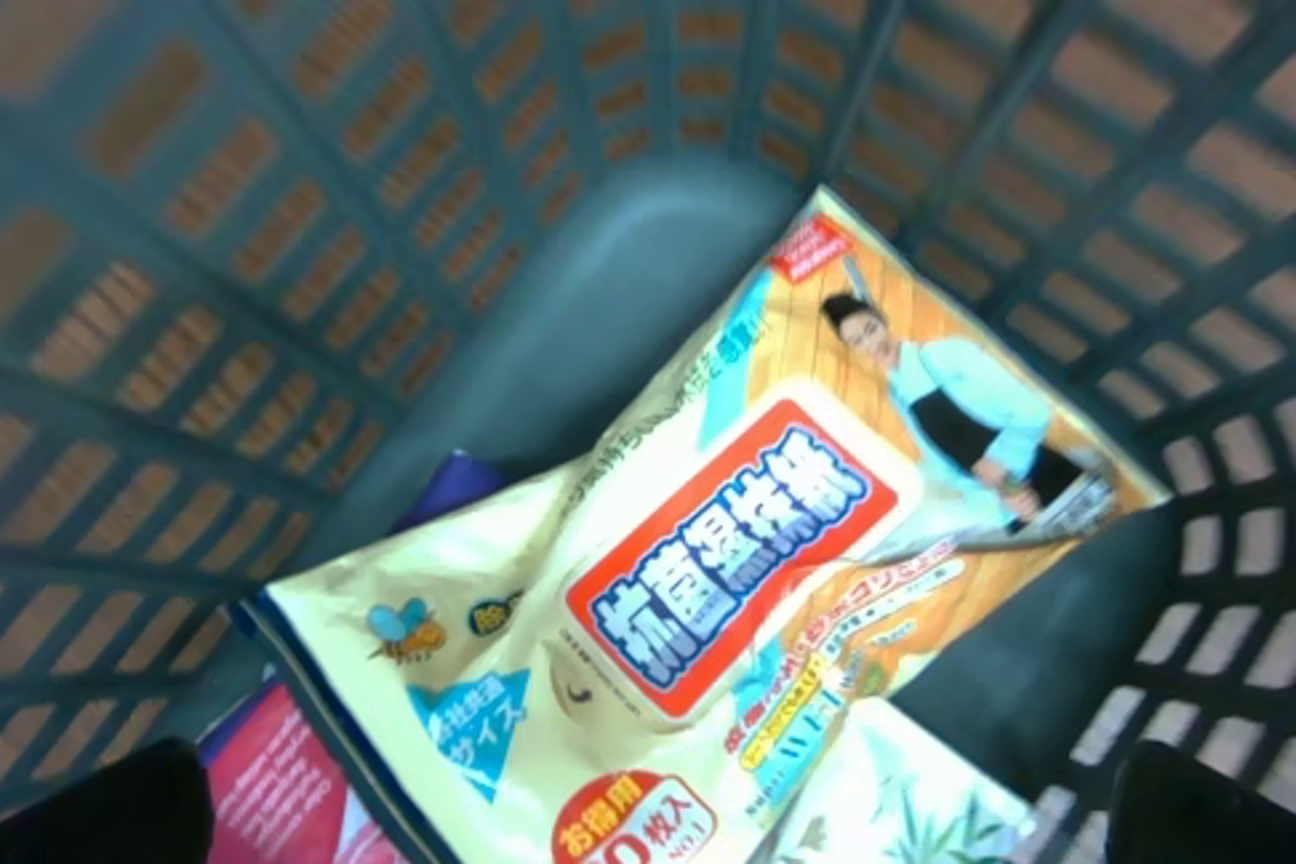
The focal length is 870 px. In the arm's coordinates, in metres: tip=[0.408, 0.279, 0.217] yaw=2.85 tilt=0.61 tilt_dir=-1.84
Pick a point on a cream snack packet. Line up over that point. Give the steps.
Cream snack packet: pixel (585, 662)
Spot straight below the gripper: (649, 694)
Offset right in the image ≈ -0.016 m
Offset up in the image ≈ 0.008 m
Image right, in the arm's axes = (cos(yaw), sin(yaw)) = (cos(2.85), sin(2.85)) = (-0.958, 0.287)
Image up, in the arm's axes = (-sin(yaw), cos(yaw)) = (-0.287, -0.958)
Move = offset right × image right + offset up × image up = -0.016 × (-0.958, 0.287) + 0.008 × (-0.287, -0.958) = (0.013, -0.012) m
Goal = tip + move = (0.408, 0.279) + (0.013, -0.012) = (0.421, 0.267) m
Length of the move = √(0.013² + (-0.012)²) = 0.018 m
Lined up before the move (within 0.02 m)? 0.018 < 0.02, so yes
